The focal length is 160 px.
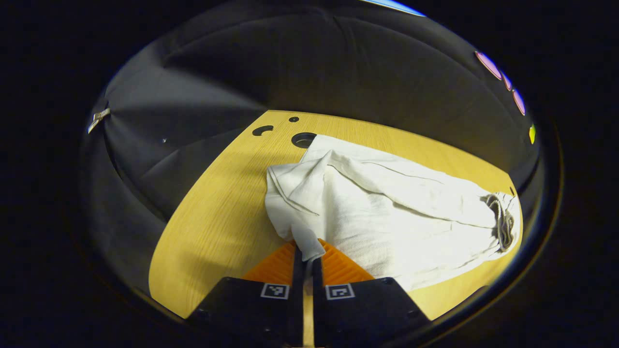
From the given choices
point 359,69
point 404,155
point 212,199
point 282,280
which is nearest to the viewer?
point 282,280

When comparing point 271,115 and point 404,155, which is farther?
point 271,115

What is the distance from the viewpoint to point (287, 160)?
23.7 centimetres

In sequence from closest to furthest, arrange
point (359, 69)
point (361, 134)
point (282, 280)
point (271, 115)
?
point (282, 280) < point (359, 69) < point (361, 134) < point (271, 115)

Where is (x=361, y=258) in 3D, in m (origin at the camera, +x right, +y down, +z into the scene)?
(0.047, 0.083, 0.116)

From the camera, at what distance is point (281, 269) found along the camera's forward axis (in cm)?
8.6

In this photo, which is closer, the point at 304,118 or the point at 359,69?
the point at 359,69

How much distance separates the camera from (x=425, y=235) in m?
0.137

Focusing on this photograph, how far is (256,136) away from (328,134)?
0.478ft

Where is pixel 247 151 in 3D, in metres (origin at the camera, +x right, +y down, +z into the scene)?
(-0.109, -0.052, 0.254)

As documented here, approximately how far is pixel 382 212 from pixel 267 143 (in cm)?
22.7

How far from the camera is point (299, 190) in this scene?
179 mm

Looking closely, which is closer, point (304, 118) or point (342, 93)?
point (342, 93)

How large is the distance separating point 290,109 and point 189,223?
0.349m

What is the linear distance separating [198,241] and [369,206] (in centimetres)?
20.5

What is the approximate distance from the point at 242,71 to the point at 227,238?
360 mm

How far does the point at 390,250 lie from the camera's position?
4.73 inches

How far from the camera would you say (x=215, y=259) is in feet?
0.393

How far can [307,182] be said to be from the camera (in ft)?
0.607

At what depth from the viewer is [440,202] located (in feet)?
0.544

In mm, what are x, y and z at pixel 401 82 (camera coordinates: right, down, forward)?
(172, -201, 200)

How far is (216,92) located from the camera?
28.4cm

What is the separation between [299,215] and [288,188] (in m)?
0.041
